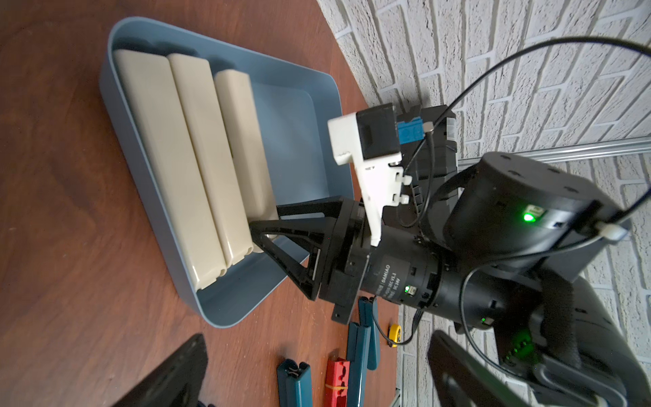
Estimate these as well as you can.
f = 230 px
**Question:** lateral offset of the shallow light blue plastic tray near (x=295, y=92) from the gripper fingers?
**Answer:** Left: 0.035 meters.

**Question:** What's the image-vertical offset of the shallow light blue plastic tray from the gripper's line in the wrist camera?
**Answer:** Up: 0.080 meters.

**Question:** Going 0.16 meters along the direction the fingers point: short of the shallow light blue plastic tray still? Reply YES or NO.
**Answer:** YES.

